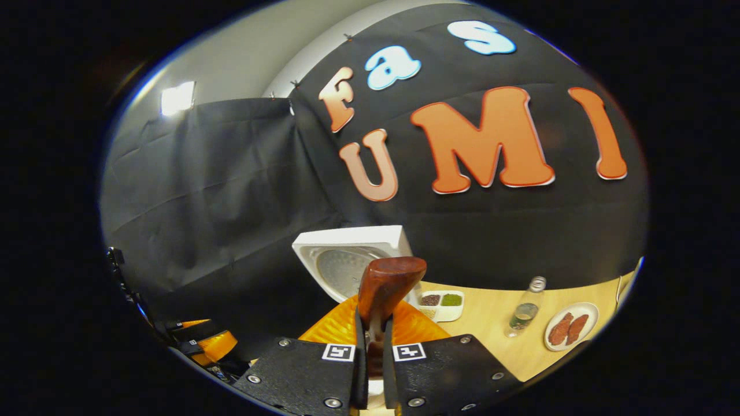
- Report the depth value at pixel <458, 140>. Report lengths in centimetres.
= 43
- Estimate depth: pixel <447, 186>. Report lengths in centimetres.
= 51
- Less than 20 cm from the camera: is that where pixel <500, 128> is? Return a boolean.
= false
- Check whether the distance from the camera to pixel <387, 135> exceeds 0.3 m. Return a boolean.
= true
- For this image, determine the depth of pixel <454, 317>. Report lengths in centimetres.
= 41
